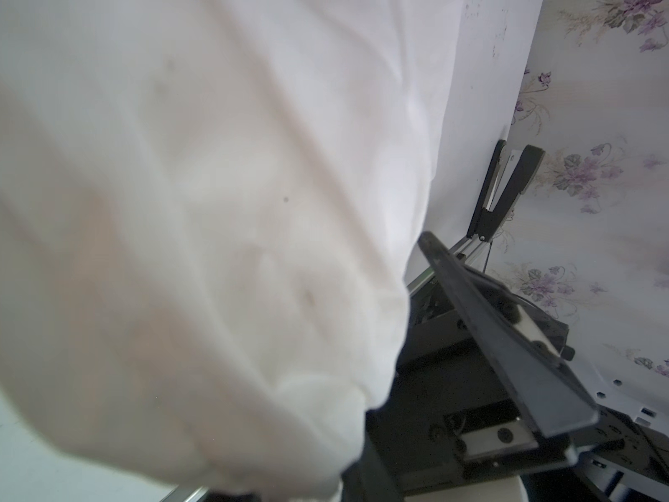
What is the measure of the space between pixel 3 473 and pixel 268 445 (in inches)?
4.60

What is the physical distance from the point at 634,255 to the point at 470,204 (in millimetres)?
348

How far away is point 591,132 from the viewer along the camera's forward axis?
537 millimetres

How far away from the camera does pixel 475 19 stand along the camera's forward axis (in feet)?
0.93

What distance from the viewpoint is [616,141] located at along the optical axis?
52.3 cm

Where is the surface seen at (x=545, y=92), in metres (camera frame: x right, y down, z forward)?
(0.381, -0.271, 0.551)

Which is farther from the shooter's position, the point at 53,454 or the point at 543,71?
the point at 543,71

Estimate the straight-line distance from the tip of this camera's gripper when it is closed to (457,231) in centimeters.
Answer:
40.8

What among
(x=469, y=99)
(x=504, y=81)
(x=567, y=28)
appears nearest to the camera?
(x=469, y=99)

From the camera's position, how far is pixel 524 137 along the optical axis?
59.2 cm

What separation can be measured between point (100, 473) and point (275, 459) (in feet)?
0.41

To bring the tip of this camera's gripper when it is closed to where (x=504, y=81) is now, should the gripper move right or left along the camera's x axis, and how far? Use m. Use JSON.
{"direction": "right", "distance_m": 0.240}

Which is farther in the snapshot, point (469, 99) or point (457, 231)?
point (457, 231)

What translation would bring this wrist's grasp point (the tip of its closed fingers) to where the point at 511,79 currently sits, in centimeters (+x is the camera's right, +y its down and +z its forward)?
(26.4, -28.2, 33.8)

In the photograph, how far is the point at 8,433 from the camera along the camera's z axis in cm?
9.1

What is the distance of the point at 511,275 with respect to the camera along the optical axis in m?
0.69

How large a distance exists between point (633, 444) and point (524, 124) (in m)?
0.53

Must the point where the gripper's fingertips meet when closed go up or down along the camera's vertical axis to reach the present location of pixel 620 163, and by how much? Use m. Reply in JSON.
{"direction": "up", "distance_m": 0.190}

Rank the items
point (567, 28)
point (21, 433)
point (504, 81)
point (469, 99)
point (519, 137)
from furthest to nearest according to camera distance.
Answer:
point (519, 137) → point (567, 28) → point (504, 81) → point (469, 99) → point (21, 433)

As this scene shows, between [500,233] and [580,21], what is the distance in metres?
0.36

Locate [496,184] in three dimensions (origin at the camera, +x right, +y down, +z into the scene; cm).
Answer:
(25.8, -10.0, 48.1)

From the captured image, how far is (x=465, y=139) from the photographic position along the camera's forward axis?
36.0cm

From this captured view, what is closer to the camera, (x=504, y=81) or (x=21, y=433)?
(x=21, y=433)

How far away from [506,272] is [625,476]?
0.54 metres

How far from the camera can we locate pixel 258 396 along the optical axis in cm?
6.9

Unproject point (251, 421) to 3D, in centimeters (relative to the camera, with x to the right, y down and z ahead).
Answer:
(-2.0, 3.8, 6.7)

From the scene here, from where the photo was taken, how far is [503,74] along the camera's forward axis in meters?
0.40
